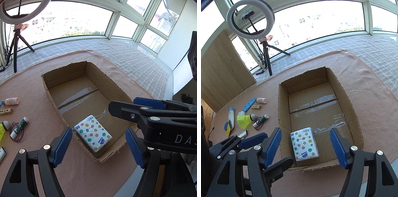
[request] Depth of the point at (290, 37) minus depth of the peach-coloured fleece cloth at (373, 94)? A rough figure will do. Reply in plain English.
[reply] The additional distance from the camera to the point at (290, 37), beyond the peach-coloured fleece cloth at (373, 94), is 30 centimetres.
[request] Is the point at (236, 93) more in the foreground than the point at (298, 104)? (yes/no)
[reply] no
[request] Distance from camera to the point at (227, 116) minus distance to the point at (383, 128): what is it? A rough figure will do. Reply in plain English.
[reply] The difference in camera distance, the point at (227, 116) minus the point at (383, 128), is 30 centimetres.
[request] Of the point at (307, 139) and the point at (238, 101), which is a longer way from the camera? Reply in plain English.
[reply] When the point at (307, 139) and the point at (238, 101) are compared by camera distance, the farther is the point at (238, 101).
